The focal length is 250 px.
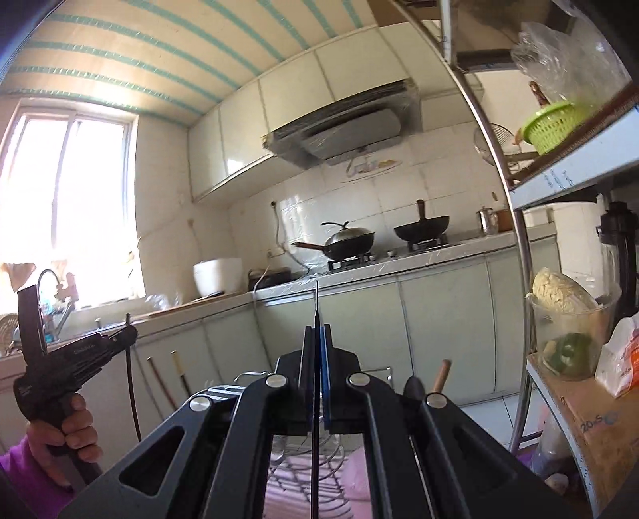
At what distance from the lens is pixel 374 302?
1.028 m

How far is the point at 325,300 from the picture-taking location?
111.8 cm

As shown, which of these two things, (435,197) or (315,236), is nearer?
(435,197)

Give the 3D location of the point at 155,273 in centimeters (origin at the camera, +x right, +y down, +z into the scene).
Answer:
(-100.0, 1.3, 128.9)

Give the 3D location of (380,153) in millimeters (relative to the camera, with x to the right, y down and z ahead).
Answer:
(406, -778, 1454)

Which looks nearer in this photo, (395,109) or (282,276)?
(395,109)

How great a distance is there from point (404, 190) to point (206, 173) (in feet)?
4.526

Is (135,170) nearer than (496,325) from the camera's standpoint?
No

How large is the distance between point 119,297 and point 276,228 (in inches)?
47.84

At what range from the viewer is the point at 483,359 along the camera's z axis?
845mm

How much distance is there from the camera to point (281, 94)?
4.129 ft

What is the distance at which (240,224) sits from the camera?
197.3cm

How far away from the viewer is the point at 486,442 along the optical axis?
44mm

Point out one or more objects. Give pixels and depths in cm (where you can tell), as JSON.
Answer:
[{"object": "thin black utensil", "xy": [316, 379]}, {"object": "wooden handle", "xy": [441, 373]}, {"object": "wire dish rack", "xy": [304, 471]}, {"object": "chopstick", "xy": [132, 391]}, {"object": "cardboard box", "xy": [591, 415]}, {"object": "white rice cooker", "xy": [218, 276], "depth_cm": 133.9}]

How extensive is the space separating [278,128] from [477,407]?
174.4cm

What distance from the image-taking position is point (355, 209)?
61.83 inches

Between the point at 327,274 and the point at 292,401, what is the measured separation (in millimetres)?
1026

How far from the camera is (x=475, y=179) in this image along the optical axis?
1.216 meters
